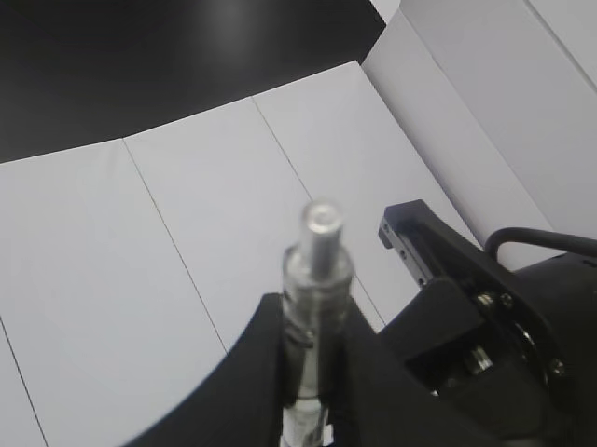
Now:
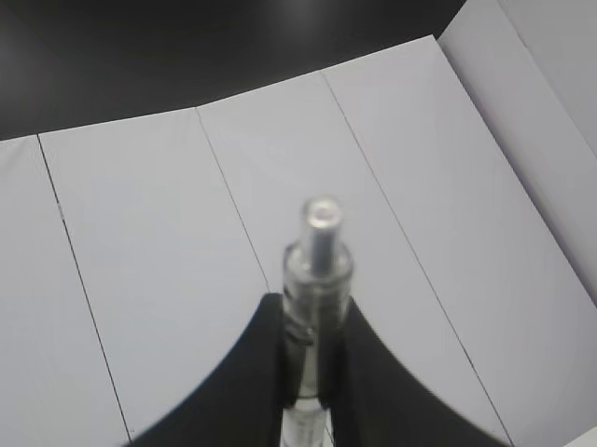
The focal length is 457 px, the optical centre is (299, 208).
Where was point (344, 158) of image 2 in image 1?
[279, 181]
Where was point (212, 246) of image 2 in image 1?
[146, 279]
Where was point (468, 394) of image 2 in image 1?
hidden
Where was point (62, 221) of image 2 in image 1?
out of view
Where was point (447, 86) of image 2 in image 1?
[372, 107]
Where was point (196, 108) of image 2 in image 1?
[123, 139]
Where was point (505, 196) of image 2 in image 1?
[433, 209]
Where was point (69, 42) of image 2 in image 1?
out of view
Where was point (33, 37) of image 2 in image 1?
out of view
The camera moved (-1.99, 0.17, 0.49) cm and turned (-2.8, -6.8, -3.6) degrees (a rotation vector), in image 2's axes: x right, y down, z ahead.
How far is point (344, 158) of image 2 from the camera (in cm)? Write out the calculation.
Match in image 1: (279, 181)
Lens distortion: small
Without the rotation = (279, 181) rotated by (2.8, 6.8, 3.6) degrees = (336, 159)
Shift in x = 336 - 344 = -8 px, too small to triangulate
Estimated depth: about 116.3 cm
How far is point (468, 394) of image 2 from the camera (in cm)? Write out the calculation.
Match in image 1: hidden, so can't triangulate
Estimated depth: about 103.6 cm
